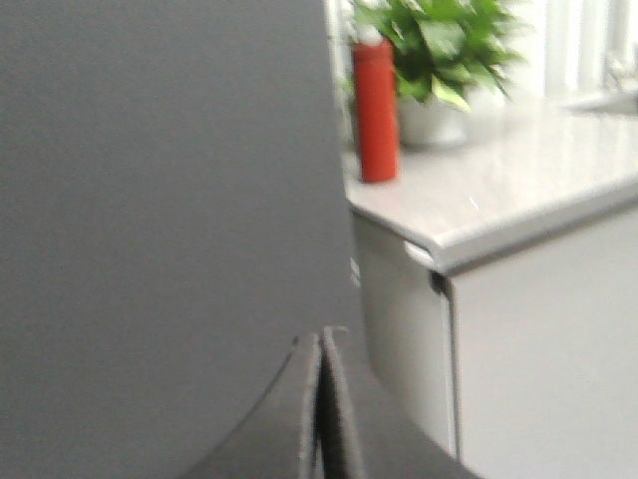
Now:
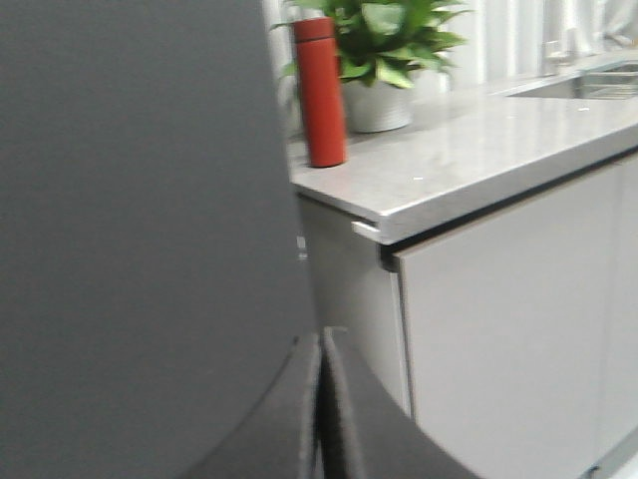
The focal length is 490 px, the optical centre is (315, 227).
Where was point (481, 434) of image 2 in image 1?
[527, 458]
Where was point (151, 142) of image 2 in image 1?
[222, 181]
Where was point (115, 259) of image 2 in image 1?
[186, 289]
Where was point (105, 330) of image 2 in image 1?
[175, 354]
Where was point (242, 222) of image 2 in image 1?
[302, 253]
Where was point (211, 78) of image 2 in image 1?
[280, 120]
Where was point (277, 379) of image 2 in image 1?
on the gripper
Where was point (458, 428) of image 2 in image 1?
[503, 452]
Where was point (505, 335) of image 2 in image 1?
[556, 361]
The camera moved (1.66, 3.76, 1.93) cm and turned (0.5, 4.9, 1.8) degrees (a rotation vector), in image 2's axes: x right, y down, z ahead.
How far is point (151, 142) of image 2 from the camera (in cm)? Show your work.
Same point in image 1: (222, 181)
Lens distortion: small
Corrected for the turn = (222, 181) rotated by (-0.5, -4.9, -1.8) degrees = (176, 188)
Shift in y = 188 - 142 = 46 px
Pixels from centre = 188 - 227 = -39 px
Depth = (focal length × move down - pixels from centre × move ahead) / shift = (490 × 3.76 - (-39) × 1.93) / 46 = (1842.4 - (-75.27)) / 46 = 1917.67 / 46 = 41.7 cm
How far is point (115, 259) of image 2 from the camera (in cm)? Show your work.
Same point in image 1: (186, 289)
Lens distortion: small
Corrected for the turn = (186, 289) rotated by (-0.5, -4.9, -1.8) degrees = (142, 300)
Shift in y = 300 - 259 = 41 px
Pixels from centre = 300 - 227 = 73 px
Depth = (focal length × move down - pixels from centre × move ahead) / shift = (490 × 3.76 - 73 × 1.93) / 41 = (1842.4 - 140.89) / 41 = 1701.51 / 41 = 41.5 cm
